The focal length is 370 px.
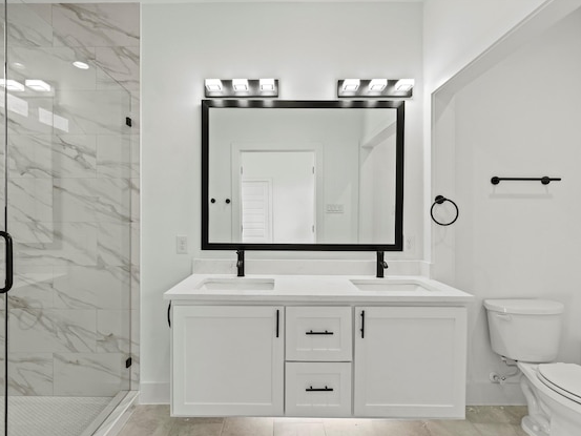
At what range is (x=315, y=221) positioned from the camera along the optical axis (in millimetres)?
2444

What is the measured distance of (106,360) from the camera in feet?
7.21

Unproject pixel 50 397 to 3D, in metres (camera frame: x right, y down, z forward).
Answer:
(-1.15, 0.86, 1.76)

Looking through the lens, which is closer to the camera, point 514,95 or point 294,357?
point 294,357

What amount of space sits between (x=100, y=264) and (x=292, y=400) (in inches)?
51.9

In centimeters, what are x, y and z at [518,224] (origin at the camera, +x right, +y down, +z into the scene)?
(145, 4, 243)

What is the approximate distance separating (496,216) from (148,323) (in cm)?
235

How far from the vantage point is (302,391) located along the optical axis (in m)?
1.89

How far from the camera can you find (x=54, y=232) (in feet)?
5.71

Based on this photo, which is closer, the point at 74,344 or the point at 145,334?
the point at 74,344

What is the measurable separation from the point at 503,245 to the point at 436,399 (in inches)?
43.5

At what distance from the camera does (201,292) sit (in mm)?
1907

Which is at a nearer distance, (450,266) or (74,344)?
(74,344)

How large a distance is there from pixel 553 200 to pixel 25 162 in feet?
9.61

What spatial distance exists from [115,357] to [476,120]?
2.71m

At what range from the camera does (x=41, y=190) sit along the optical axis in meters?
1.66

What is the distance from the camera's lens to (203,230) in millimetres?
2415

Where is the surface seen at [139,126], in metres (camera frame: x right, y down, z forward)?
(-0.98, -0.59, 2.40)

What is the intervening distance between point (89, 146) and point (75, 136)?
0.13 metres

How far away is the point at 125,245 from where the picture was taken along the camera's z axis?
2.35 metres

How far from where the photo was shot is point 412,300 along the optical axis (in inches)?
74.5
